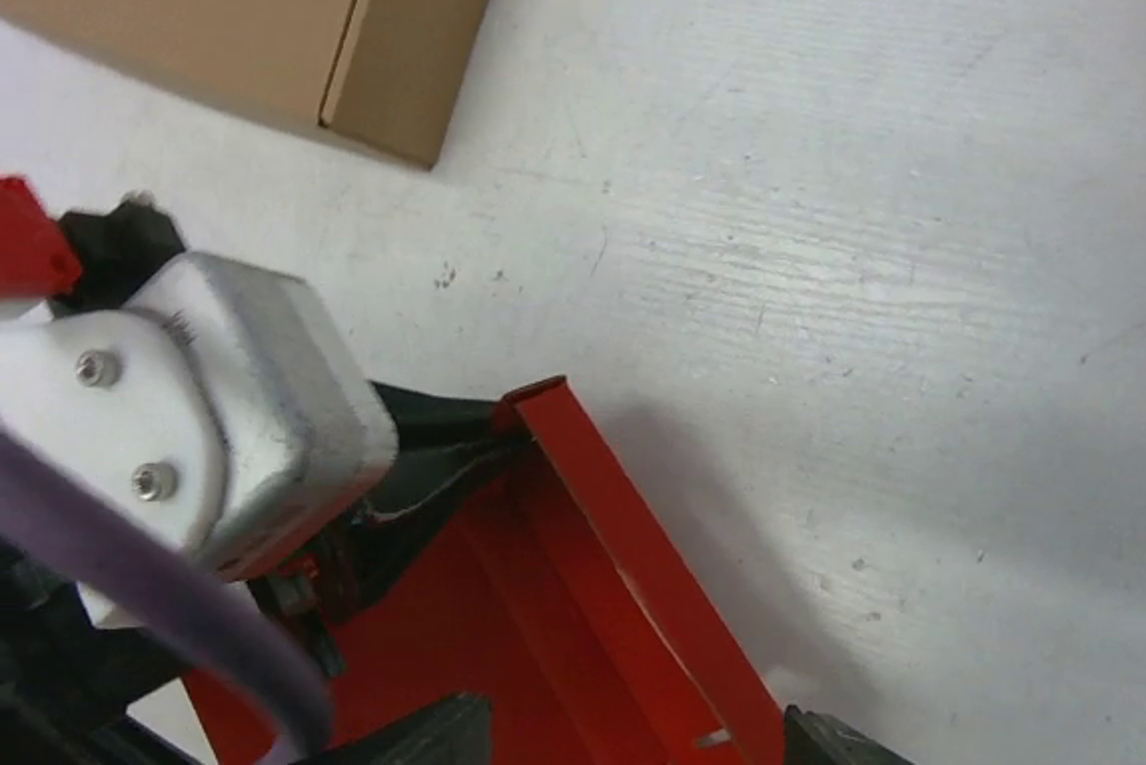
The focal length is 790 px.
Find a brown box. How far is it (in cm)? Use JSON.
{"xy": [330, 16], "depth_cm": 25.8}
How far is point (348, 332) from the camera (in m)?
0.337
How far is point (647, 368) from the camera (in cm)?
28.3
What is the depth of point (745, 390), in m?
0.269
